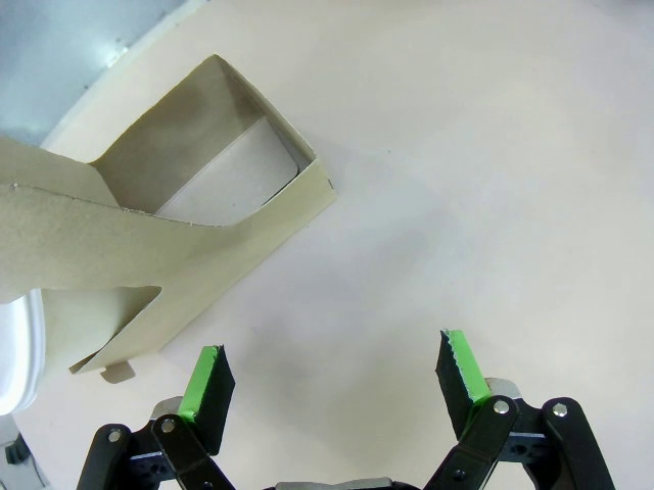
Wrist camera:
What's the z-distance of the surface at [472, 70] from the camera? 9.4 inches.
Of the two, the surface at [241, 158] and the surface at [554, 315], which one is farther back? The surface at [241, 158].
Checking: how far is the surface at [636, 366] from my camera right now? 8.0 inches.
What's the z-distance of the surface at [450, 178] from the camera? 9.3 inches.
